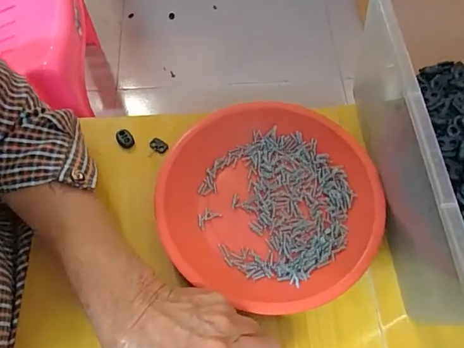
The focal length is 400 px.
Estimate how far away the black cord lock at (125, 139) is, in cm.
41.1
